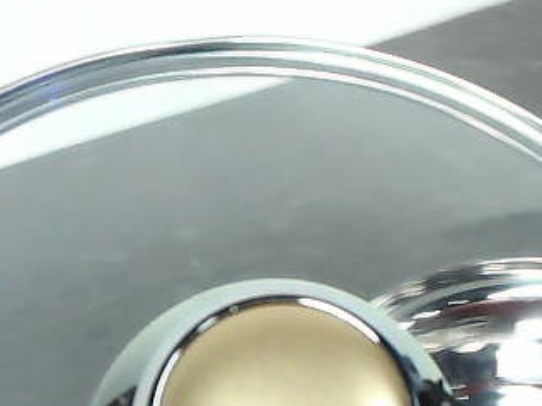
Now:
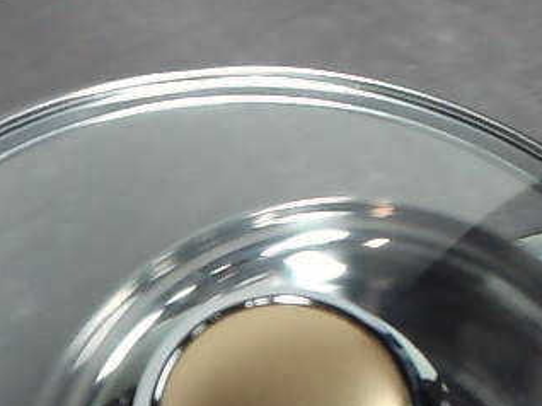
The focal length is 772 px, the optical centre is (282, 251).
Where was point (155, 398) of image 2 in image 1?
moved
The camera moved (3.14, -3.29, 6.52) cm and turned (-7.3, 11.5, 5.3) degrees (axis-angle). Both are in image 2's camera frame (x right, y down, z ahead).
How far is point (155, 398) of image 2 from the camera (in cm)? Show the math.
Same point in image 1: it moved, so can't triangulate
Depth by eye ≈ 11.0 cm
